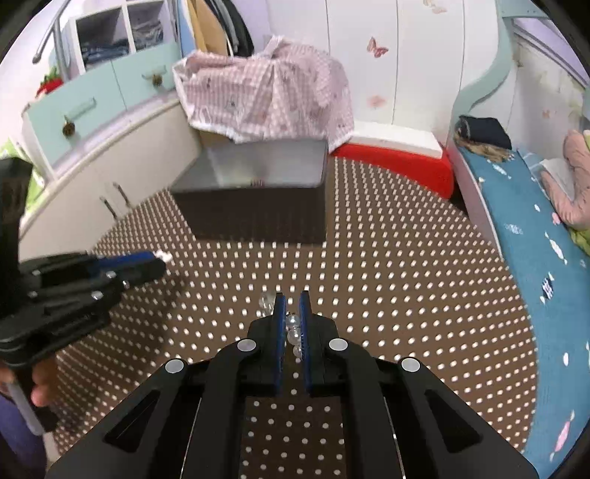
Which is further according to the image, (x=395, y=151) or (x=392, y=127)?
(x=392, y=127)

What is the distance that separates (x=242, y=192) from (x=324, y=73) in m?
1.03

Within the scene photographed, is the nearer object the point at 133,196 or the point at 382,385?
the point at 382,385

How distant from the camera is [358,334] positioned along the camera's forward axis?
0.15m

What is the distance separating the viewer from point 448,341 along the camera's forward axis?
0.14 meters

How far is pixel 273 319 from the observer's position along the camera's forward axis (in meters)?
0.09

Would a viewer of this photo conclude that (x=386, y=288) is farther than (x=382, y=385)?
Yes

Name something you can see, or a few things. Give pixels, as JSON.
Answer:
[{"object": "clear bead chain", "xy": [293, 333]}]

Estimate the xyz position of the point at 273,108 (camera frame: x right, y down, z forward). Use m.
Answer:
(-0.069, -0.425, 0.661)

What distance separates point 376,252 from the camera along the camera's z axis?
0.21m

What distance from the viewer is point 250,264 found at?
0.21 m

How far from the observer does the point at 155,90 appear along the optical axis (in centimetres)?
69.7

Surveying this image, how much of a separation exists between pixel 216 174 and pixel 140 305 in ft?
0.50

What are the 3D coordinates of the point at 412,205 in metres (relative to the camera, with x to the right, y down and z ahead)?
(0.137, -0.040, 0.243)

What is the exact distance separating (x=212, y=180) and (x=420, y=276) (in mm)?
203

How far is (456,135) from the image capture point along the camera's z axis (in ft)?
3.27

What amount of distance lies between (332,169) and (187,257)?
0.22 metres

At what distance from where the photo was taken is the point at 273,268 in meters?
0.20
